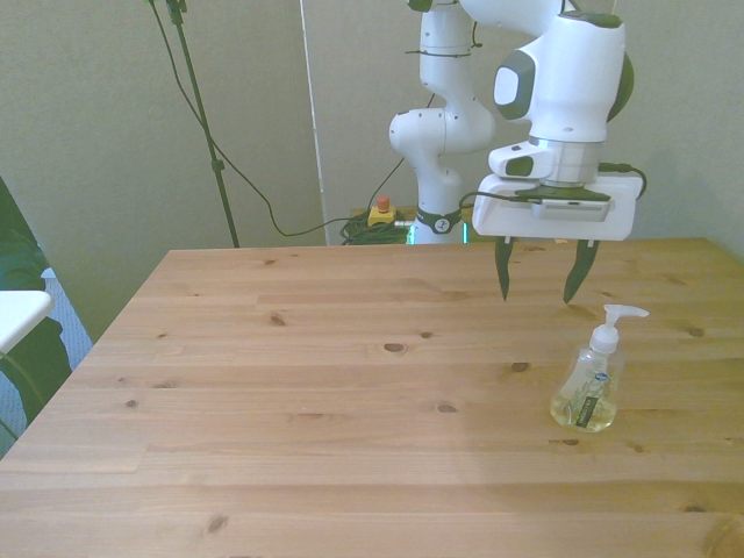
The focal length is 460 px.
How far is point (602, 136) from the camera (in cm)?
52.6
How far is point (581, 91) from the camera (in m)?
0.498
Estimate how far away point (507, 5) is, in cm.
68.5
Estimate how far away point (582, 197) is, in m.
0.573
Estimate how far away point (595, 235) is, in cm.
59.1
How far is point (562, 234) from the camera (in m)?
0.594
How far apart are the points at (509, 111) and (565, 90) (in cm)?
9.3
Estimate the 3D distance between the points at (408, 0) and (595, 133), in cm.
51.8
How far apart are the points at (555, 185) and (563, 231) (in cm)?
6.7
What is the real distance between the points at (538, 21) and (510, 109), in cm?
21.4
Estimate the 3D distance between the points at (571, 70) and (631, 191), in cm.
17.0
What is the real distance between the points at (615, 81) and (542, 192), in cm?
13.9
